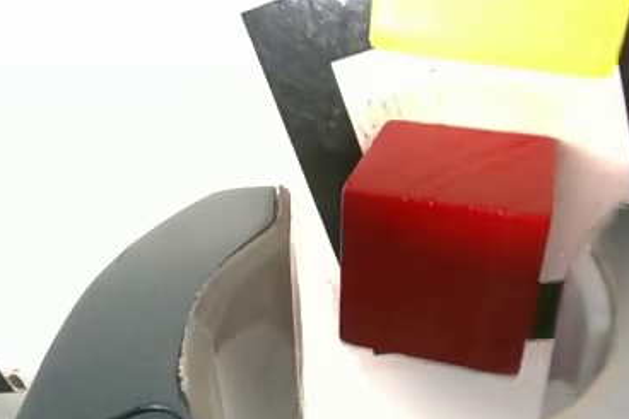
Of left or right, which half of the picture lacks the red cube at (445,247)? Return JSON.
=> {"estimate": "left"}
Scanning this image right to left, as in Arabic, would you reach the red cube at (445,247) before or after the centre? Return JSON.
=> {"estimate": "before"}
